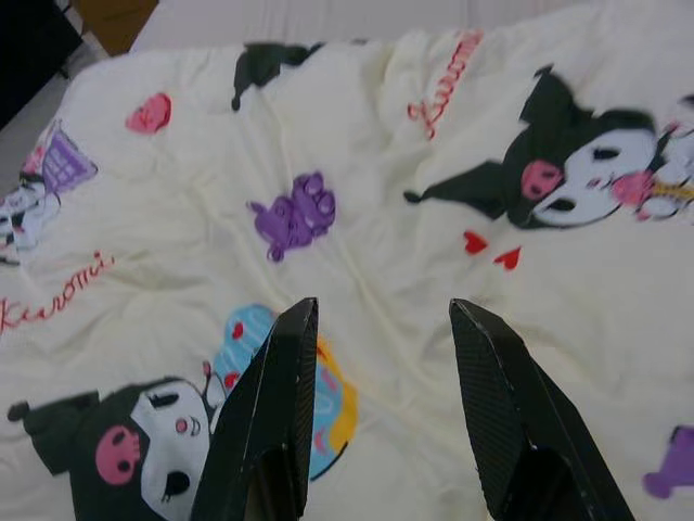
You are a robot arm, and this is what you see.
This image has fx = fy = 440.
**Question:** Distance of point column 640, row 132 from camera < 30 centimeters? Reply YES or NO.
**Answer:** NO

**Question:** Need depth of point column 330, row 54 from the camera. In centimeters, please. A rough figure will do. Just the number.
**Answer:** 58

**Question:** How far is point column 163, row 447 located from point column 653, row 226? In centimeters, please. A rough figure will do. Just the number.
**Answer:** 40

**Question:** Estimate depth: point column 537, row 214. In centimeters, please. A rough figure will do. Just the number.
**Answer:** 39

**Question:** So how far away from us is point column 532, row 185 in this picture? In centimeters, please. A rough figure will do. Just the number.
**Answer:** 40

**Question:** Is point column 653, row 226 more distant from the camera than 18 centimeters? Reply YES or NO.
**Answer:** YES

